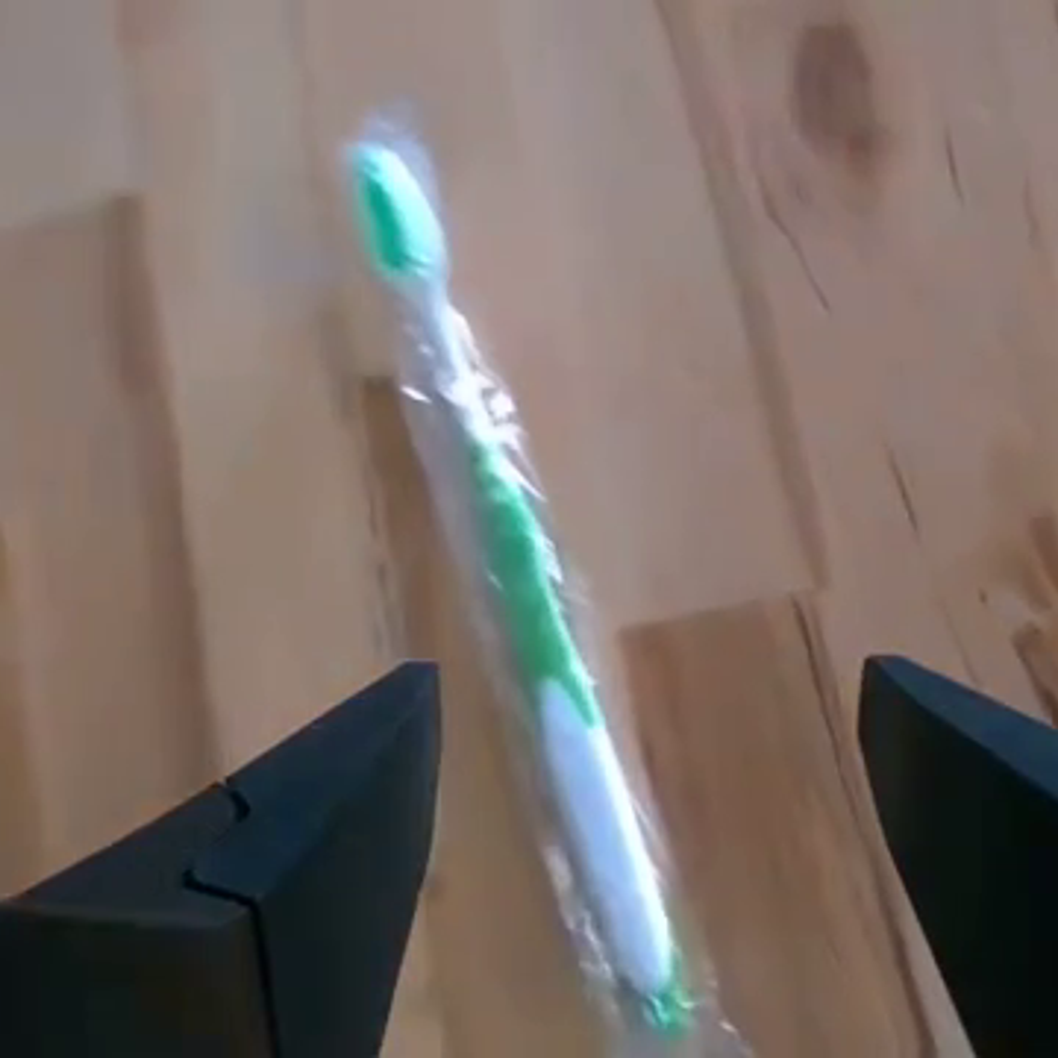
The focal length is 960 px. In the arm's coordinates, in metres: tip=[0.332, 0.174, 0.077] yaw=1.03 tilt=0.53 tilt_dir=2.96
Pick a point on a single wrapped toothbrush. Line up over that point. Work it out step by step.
Single wrapped toothbrush: at (515, 601)
Where the gripper would land: (717, 676)
Gap right in the picture: about -0.041 m
Gap up in the picture: about 0.015 m
Picture right, in the arm's axes = (cos(yaw), sin(yaw)) = (cos(1.03), sin(1.03)) = (0.515, 0.857)
Picture up, in the arm's axes = (-sin(yaw), cos(yaw)) = (-0.857, 0.515)
Move = gap right * picture right + gap up * picture up = -0.041 * (0.515, 0.857) + 0.015 * (-0.857, 0.515) = (-0.034, -0.027) m
Target = tip + move = (0.332, 0.174) + (-0.034, -0.027) = (0.298, 0.147) m
Distance to move = sqrt((-0.034)^2 + (-0.027)^2) = 0.043 m
Lined up before the move (within 0.02 m)? 0.043 >= 0.02, so no
